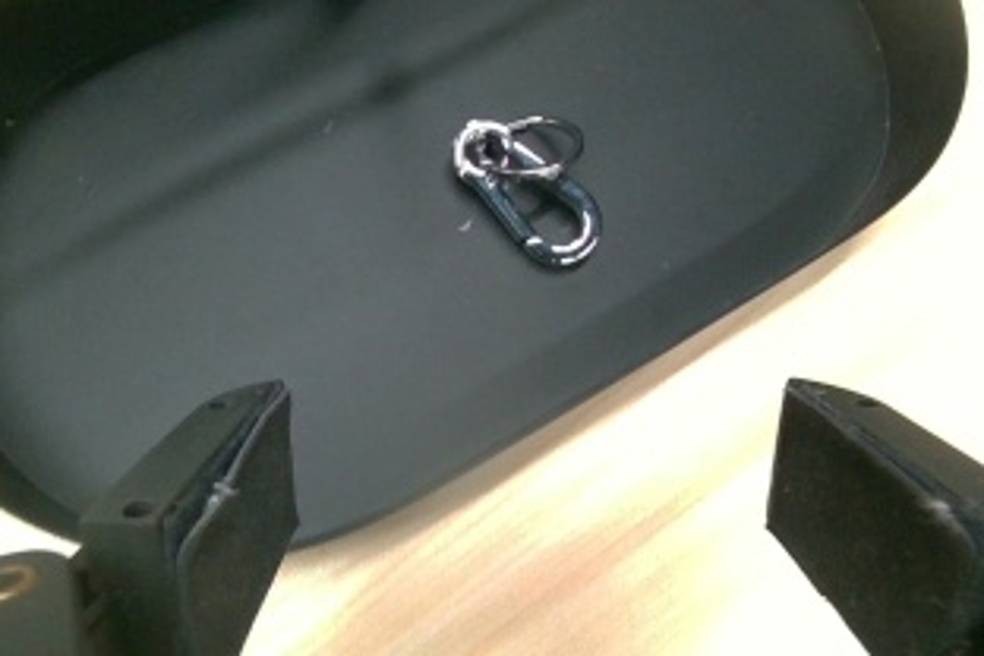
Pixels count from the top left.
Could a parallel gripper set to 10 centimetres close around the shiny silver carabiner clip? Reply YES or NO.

YES

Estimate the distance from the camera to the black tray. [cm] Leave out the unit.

18.2

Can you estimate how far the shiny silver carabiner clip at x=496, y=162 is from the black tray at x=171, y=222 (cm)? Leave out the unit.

9.1

